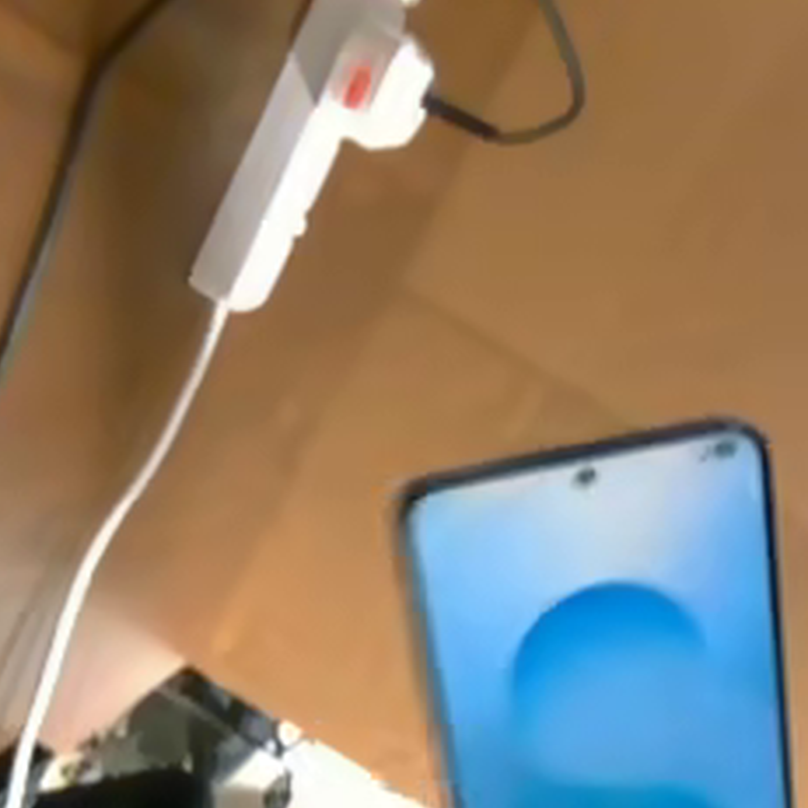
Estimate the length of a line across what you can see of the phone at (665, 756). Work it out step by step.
Real size ≈ 7.5 cm
Endpoints: (451, 797), (785, 734)
Size in the image = sqrt((785 - 451)^2 + (797 - 734)^2) = 340 px
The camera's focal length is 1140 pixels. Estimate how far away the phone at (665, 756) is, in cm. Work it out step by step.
Depth = focal length * real size / size in the image = 1140 * 7.5 / 340 = 25.1 cm
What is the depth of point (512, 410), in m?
0.976
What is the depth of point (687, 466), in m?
0.225
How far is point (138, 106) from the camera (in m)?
0.427
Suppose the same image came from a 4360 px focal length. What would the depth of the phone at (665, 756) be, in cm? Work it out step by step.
Depth = focal length * real size / size in the image = 4360 * 7.5 / 340 = 96.2 cm
